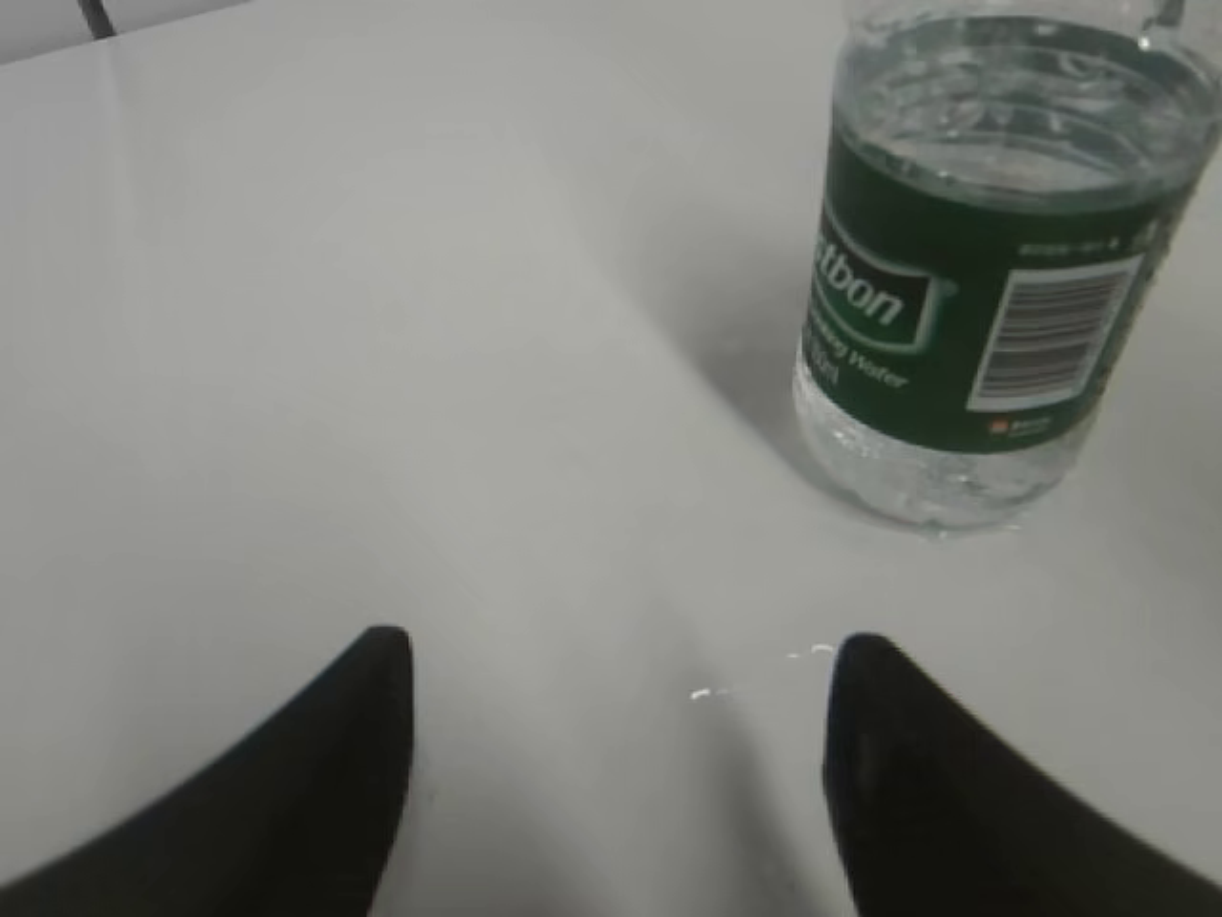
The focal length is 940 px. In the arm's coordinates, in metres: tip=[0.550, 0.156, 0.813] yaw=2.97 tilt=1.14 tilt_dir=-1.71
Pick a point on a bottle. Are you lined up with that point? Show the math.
Bottle: at (974, 285)
Going straight down, the gripper lands at: (646, 825)
Offset right in the image ≈ 0.054 m
Offset up in the image ≈ 0.054 m
Image right, in the arm's axes = (cos(yaw), sin(yaw)) = (cos(2.97), sin(2.97)) = (-0.985, 0.171)
Image up, in the arm's axes = (-sin(yaw), cos(yaw)) = (-0.171, -0.985)
Move = offset right × image right + offset up × image up = 0.054 × (-0.985, 0.171) + 0.054 × (-0.171, -0.985) = (-0.062, -0.044) m
Goal = tip + move = (0.550, 0.156) + (-0.062, -0.044) = (0.488, 0.112) m
Length of the move = √((-0.062)² + (-0.044)²) = 0.076 m
Lined up (within 0.02 m)? 0.076 ≥ 0.02, so no
